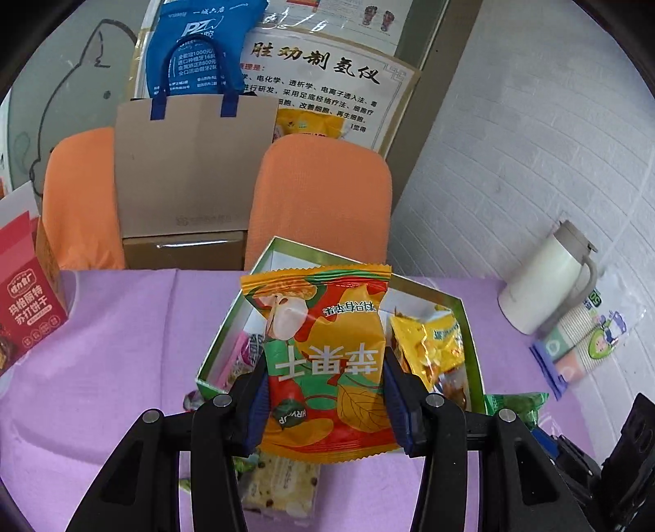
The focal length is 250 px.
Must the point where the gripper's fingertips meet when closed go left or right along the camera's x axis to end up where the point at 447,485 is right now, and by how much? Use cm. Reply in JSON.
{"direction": "right", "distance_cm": 2.8}

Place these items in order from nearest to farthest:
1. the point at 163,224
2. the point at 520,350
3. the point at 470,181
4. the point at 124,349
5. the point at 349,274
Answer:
the point at 349,274
the point at 124,349
the point at 520,350
the point at 163,224
the point at 470,181

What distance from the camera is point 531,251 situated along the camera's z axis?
1.605ft

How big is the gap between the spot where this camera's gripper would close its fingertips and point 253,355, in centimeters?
12.2

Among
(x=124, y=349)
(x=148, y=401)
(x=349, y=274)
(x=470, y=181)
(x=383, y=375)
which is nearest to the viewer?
(x=383, y=375)

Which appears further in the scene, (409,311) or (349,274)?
(409,311)

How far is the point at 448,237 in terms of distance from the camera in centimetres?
77.5

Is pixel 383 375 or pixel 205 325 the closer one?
pixel 383 375

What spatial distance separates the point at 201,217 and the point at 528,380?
2.765ft

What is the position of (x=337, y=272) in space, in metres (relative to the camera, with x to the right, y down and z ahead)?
(0.004, -0.007, 0.118)

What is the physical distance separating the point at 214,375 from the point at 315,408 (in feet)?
0.487

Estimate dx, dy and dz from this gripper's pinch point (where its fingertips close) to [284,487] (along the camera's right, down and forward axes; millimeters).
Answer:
(-38, 137, 34)

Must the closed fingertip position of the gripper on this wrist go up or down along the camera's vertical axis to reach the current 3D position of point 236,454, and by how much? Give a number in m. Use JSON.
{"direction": "down", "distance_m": 0.018}

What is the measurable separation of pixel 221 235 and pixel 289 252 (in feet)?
1.357

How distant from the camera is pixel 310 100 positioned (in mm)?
656

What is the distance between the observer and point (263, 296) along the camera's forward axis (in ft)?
0.374

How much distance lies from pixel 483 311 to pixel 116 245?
93.9 centimetres

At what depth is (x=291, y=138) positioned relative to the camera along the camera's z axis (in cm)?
49.1

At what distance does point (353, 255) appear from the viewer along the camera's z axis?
659 millimetres

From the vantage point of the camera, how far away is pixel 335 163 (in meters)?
0.545

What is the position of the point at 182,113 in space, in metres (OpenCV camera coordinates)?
(-0.335, -0.399, 0.401)

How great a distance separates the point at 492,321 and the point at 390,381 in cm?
46.5

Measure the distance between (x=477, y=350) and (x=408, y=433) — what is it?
38.0 centimetres

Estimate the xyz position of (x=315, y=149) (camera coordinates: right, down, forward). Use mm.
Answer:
(-33, -316, 515)

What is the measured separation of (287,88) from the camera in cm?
61.3

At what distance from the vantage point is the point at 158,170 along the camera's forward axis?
0.466 meters

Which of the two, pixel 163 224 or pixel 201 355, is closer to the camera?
pixel 201 355
